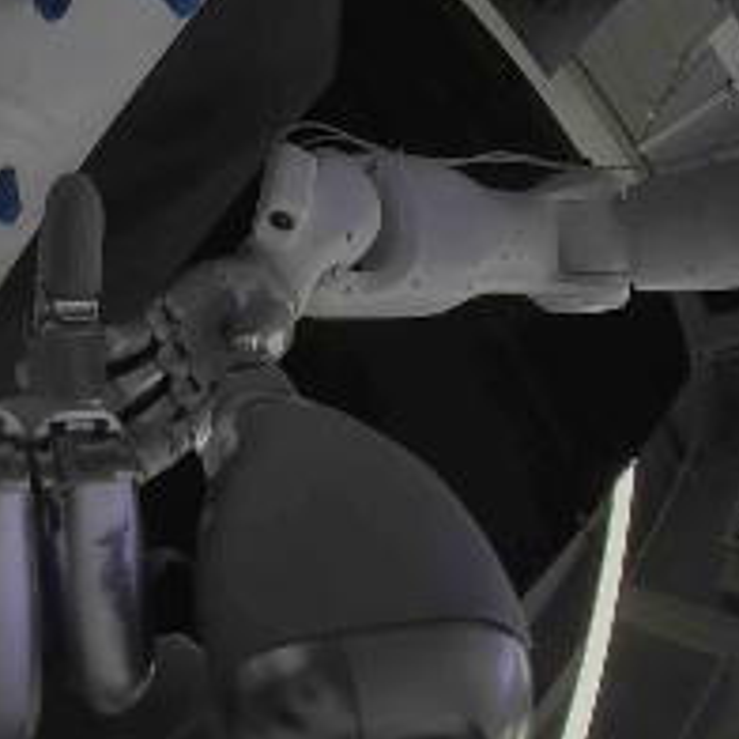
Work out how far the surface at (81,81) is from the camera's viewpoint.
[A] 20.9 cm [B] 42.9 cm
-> A
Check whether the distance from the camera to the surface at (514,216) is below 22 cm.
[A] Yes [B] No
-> B
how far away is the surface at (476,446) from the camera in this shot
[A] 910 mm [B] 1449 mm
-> B
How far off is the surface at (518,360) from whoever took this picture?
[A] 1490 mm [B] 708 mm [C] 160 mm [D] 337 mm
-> A
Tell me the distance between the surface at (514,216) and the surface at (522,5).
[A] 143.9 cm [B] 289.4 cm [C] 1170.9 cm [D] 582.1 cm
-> A
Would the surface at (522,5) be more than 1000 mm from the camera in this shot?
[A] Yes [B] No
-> A
